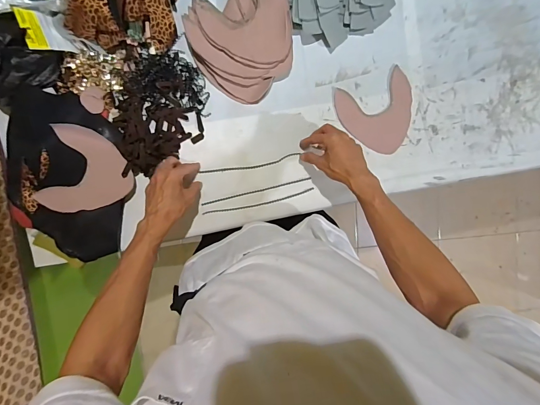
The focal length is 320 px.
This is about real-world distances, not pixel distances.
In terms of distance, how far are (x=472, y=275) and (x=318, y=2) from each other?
5.161ft

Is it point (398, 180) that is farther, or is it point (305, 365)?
point (398, 180)

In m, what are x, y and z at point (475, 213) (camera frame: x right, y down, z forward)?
(1.024, 0.055, 1.599)

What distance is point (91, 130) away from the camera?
607 millimetres

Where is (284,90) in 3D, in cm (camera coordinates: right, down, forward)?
(2.9, -23.1, 65.4)

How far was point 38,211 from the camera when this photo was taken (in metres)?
0.599

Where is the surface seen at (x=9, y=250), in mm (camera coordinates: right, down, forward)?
(-587, 107, 694)

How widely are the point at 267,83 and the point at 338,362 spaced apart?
544 mm

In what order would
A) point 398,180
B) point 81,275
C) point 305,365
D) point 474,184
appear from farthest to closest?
point 474,184
point 81,275
point 398,180
point 305,365

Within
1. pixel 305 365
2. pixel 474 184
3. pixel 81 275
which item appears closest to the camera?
pixel 305 365

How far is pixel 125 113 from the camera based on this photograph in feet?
1.988

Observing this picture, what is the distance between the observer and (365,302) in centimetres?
29.6

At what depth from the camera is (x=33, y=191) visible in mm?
599

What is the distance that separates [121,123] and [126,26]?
6.86 inches

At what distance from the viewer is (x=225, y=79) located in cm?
62.5

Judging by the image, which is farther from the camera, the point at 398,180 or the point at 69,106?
the point at 398,180

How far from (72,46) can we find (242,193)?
404mm

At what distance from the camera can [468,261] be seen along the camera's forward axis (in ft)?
5.299

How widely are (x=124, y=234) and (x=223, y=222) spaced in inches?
7.99

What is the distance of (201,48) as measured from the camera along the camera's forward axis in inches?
23.75

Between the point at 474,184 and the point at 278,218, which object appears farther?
the point at 474,184

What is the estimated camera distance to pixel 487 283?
5.295ft

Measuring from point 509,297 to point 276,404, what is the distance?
1.876 metres
